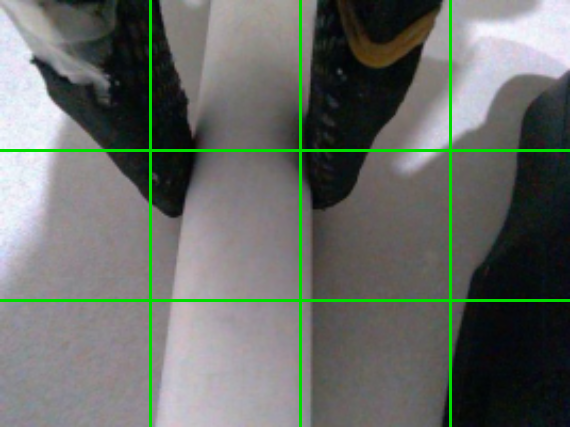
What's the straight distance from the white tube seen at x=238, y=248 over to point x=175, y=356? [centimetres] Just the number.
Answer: 2.4
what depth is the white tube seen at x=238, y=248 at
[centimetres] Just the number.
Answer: 7.2
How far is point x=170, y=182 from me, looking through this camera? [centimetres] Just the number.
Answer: 7.8
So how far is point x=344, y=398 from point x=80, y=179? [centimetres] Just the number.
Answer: 9.2
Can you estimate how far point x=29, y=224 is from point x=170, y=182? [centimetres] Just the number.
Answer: 4.7
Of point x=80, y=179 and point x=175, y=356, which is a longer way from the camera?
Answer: point x=80, y=179
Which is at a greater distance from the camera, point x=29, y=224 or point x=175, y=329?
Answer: point x=29, y=224
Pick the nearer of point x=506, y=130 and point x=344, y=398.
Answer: point x=344, y=398
